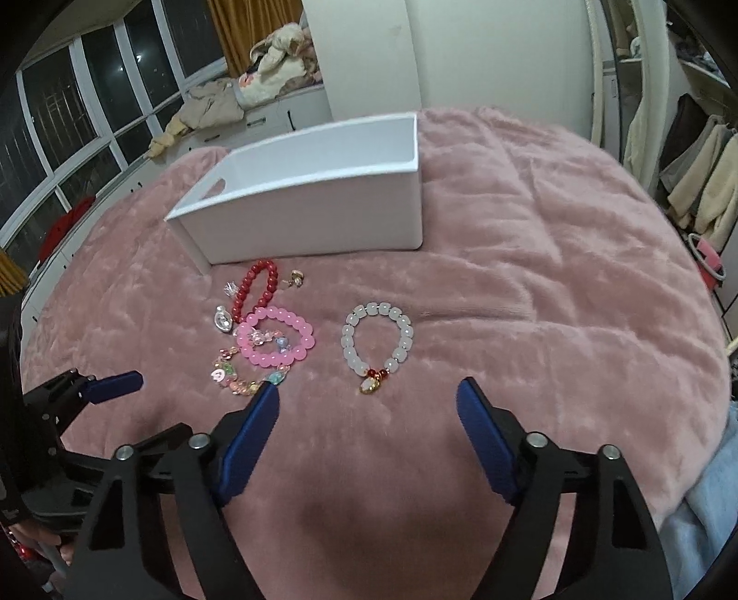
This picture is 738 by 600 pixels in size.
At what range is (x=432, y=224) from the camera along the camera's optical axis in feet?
0.986

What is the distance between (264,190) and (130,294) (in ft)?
0.941

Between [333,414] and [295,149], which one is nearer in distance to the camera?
[333,414]

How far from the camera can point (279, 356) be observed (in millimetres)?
237

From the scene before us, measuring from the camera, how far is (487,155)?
0.357 metres

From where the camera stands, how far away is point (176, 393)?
22.0cm

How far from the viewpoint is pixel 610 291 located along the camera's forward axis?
18.5cm

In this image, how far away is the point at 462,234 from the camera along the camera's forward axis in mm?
279

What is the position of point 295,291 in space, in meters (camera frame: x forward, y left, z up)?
(0.278, 0.074, 0.015)

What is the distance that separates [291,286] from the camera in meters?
0.285

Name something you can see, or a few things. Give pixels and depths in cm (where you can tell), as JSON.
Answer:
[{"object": "pink blanket", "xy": [554, 277], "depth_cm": 21.7}, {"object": "white open box", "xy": [318, 217], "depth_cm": 26.0}, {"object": "colourful charm bracelet", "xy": [231, 379]}, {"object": "gold charm", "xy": [371, 383], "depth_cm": 20.1}, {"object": "red bead bracelet", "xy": [271, 278]}, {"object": "gold ring", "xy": [296, 278]}]

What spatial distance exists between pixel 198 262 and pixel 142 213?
0.334 m

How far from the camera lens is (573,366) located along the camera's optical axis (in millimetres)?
164

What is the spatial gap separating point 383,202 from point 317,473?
8.72 inches

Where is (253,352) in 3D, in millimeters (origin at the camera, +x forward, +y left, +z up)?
(244, 106, -42)

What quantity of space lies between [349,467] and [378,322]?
0.118 meters

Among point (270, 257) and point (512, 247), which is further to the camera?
point (270, 257)

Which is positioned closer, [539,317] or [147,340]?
[539,317]
